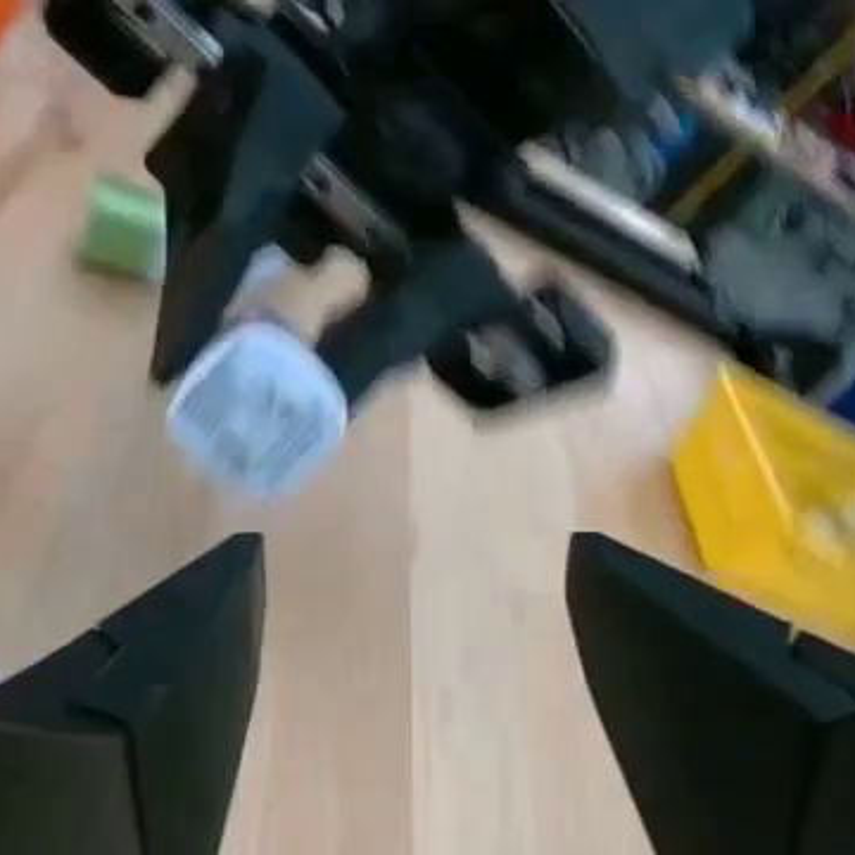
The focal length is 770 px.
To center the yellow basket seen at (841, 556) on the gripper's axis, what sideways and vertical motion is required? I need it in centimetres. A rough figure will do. 22 centimetres to the right, then 12 centimetres down
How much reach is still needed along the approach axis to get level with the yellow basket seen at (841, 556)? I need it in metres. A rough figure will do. 0.22 metres
